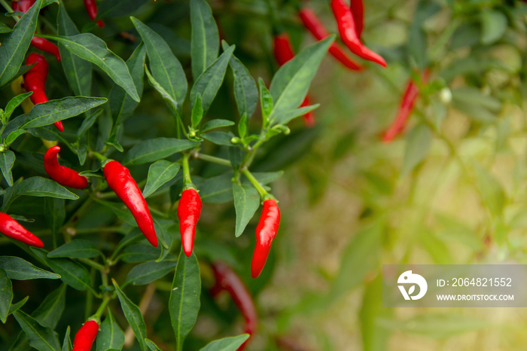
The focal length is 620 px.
how far apart the dark green leaf at (163, 63) and the blurred red chili pepper at (284, 58)
Answer: Roughly 12.8 centimeters.
Seen from the camera, which is farther off, the blurred red chili pepper at (284, 58) or the dark green leaf at (163, 63)?
Answer: The blurred red chili pepper.
Answer this for the image: pixel (173, 86) closer to the camera than pixel (286, 160)? Reply YES or NO.
Answer: YES.
What's the depth of pixel (371, 256) in this frame?
Answer: Roughly 51.2 centimeters.
So how far away from us is pixel (81, 277) in this picture?
Answer: Roughly 32.2 centimeters.
